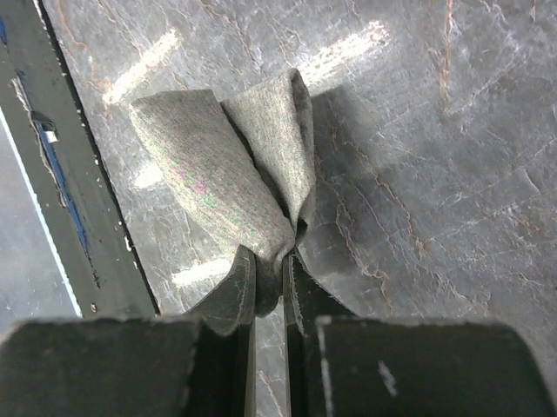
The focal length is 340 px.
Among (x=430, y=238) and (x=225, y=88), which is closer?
(x=430, y=238)

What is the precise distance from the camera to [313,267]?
0.622 feet

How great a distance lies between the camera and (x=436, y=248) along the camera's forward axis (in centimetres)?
15.4

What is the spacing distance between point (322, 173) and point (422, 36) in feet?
0.24

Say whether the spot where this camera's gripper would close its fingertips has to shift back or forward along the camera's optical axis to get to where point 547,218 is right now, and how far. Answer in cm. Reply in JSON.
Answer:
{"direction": "back", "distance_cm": 1.9}

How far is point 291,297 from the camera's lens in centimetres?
9.4

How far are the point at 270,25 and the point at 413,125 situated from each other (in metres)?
0.09

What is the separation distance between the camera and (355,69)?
155mm

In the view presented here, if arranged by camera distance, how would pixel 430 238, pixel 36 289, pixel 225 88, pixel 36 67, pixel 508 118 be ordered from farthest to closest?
pixel 36 289 > pixel 36 67 > pixel 225 88 > pixel 430 238 > pixel 508 118

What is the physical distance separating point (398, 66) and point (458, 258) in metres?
0.09

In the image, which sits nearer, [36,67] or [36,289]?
[36,67]

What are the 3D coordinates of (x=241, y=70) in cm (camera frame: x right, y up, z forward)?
(-1.9, 7.6, 18.7)

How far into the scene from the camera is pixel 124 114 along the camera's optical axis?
0.810 ft

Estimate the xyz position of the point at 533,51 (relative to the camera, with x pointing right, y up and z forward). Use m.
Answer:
(0.093, 0.057, 0.122)

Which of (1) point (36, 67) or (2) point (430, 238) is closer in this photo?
(2) point (430, 238)

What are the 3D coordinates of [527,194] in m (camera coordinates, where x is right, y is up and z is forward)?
(0.098, 0.006, 0.131)

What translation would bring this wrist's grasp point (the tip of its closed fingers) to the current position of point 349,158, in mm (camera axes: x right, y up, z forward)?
(37, 45, 17)

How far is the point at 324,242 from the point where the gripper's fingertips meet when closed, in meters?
0.04

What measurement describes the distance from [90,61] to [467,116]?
259 mm

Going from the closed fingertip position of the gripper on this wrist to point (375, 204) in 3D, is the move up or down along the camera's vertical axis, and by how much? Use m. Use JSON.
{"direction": "up", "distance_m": 0.023}

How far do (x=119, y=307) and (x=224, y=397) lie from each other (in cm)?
27.7

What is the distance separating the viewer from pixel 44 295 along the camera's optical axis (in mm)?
372

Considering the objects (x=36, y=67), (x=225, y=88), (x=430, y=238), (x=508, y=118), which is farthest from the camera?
(x=36, y=67)

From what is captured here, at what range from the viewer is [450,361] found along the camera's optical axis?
0.105ft

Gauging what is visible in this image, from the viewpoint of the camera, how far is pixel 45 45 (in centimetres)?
27.9

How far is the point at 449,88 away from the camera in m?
0.14
